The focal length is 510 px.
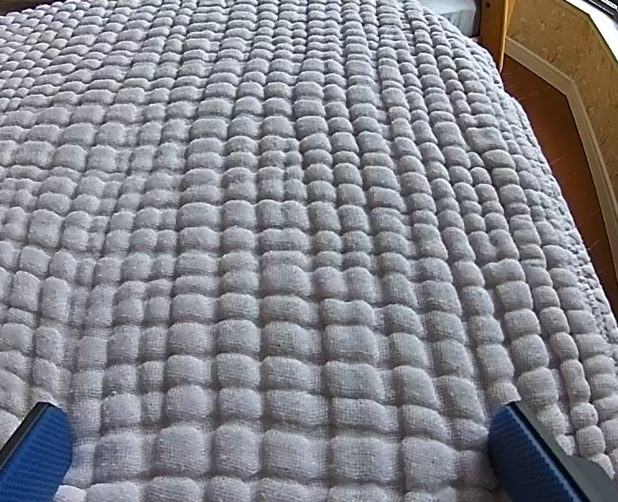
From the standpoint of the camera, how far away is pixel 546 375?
120 millimetres

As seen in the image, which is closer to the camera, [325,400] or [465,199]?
[325,400]

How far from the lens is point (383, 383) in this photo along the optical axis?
4.70 inches

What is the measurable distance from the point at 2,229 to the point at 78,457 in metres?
0.08

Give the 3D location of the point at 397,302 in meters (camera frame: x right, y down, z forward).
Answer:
(0.024, 0.013, 0.134)

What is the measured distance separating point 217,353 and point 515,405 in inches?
2.85

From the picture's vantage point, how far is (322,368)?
122 millimetres

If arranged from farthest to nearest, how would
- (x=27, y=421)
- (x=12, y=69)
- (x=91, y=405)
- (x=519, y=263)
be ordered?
(x=12, y=69)
(x=519, y=263)
(x=91, y=405)
(x=27, y=421)

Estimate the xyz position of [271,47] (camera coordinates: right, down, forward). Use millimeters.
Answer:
(-16, -93, 218)

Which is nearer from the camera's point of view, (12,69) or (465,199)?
(465,199)

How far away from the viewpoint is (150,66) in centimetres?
20.9

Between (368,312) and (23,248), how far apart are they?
4.16 inches

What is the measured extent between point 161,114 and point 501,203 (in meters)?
0.13

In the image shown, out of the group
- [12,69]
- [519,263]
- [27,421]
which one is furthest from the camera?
[12,69]

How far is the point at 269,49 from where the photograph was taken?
0.708 ft

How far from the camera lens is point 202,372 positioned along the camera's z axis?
120 millimetres

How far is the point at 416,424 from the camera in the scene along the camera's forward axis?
0.11 meters

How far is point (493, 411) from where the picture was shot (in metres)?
0.12

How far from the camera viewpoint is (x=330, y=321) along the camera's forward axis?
130 mm

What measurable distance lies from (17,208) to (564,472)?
0.17m

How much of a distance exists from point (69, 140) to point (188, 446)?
0.13 metres

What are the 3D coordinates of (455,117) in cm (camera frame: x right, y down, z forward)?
(5.7, -5.2, 18.9)

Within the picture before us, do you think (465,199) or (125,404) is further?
(465,199)
